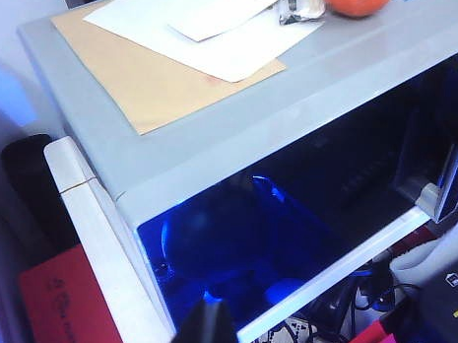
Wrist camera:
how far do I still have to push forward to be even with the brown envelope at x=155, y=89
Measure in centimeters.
28.7 cm
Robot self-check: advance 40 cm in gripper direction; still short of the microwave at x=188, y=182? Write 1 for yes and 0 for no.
0
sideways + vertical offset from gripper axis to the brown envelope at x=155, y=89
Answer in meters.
left: 0.079 m; down: 0.076 m
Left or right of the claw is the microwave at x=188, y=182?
left
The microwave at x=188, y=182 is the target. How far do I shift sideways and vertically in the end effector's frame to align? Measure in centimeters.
left: 3.8 cm; down: 10.3 cm
